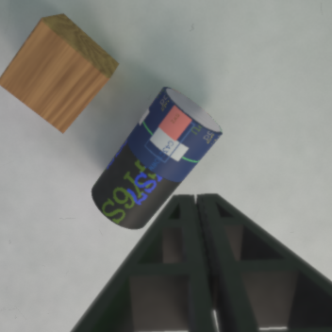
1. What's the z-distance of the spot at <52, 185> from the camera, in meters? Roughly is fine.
Around 0.18 meters.
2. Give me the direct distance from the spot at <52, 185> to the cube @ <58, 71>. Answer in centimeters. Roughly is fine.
Around 8 centimeters.
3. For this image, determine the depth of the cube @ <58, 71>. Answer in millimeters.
Around 125 millimeters.
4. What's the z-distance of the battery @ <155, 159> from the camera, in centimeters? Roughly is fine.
Around 14 centimeters.
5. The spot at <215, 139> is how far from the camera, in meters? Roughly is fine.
Around 0.14 meters.
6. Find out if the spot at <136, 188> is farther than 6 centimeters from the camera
Yes.
